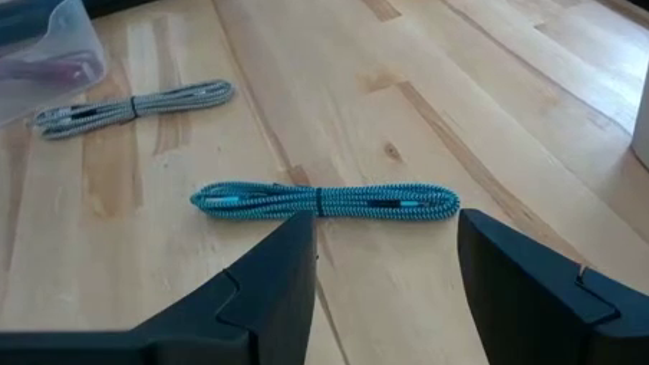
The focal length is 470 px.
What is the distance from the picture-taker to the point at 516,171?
0.301m

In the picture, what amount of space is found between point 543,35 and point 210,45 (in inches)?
12.47

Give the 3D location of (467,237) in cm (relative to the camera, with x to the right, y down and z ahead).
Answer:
(3.1, 1.2, 9.9)

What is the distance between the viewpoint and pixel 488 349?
90mm

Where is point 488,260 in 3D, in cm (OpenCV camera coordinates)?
(3.1, 1.5, 8.7)

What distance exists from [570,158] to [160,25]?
1.422 ft

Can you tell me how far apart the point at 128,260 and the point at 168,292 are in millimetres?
41

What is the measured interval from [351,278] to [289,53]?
0.809 ft

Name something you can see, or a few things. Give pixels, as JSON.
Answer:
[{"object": "teal braided cable", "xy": [325, 200]}]

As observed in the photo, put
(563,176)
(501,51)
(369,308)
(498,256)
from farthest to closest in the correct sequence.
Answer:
(501,51)
(563,176)
(369,308)
(498,256)

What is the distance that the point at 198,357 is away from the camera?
0.045m

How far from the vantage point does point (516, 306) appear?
0.255 feet

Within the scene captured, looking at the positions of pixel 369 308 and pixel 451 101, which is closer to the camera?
pixel 369 308

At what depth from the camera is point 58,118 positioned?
0.400 m

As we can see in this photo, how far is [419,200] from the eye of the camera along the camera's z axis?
0.912 feet

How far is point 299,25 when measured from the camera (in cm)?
46.9

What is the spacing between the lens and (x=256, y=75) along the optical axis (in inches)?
16.60

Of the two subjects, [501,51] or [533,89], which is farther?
[501,51]
